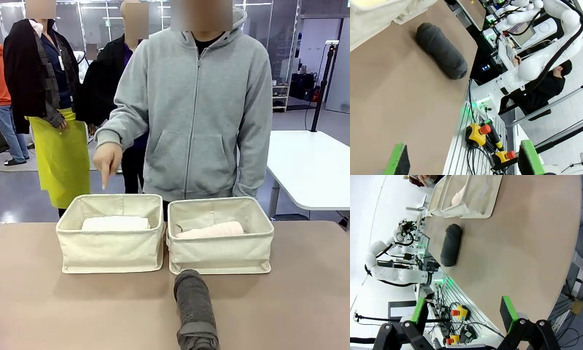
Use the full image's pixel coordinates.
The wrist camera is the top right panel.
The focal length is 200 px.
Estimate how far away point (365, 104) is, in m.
0.345
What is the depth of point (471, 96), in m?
1.067
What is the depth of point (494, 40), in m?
2.119
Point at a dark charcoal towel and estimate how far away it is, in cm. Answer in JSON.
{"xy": [440, 51], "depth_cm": 60.2}
